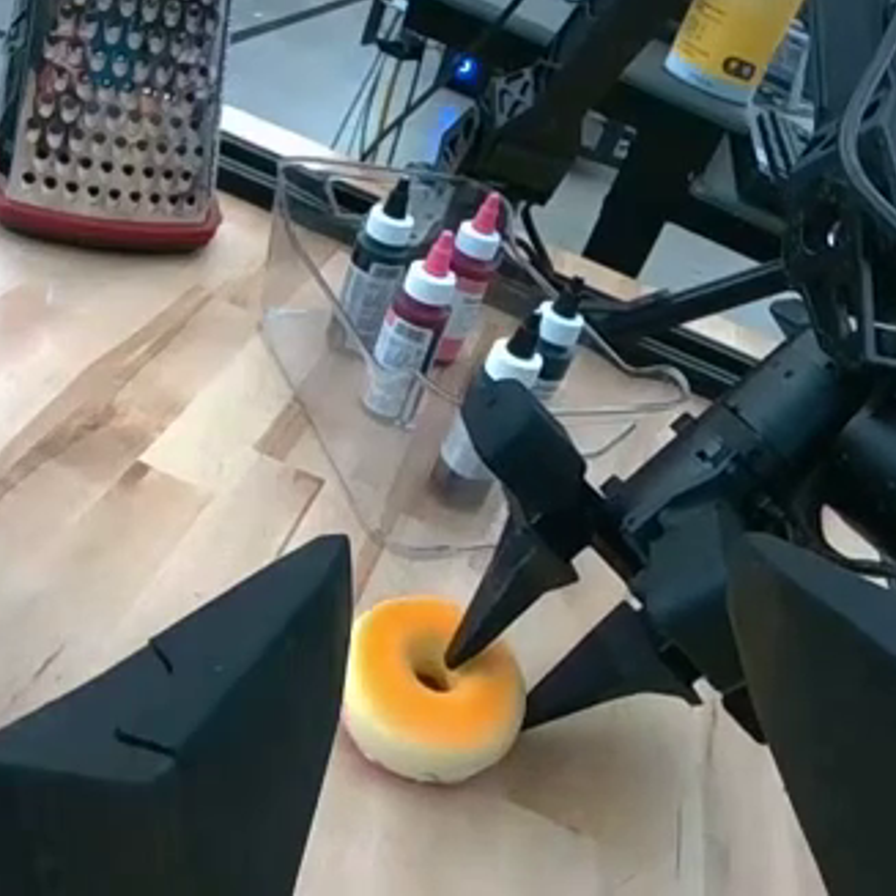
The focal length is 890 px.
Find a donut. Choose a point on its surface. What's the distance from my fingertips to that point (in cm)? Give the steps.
Where the fingertips would meet: pixel (550, 565), depth ≈ 11.0 cm
Donut: pixel (434, 716), depth ≈ 35.0 cm
Ahead = object depth - fingertip depth = 35.0 - 11.0 = 24.0 cm
Right of the fingertips ≈ -2.3 cm
Down from the fingertips ≈ 10.2 cm
Straight-line distance = √(ahead² + right² + down²) = √(24.0² + (-2.3)² + 10.2²) = 26.2 cm
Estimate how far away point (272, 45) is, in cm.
364.3
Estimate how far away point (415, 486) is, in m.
0.472
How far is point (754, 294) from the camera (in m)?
0.694
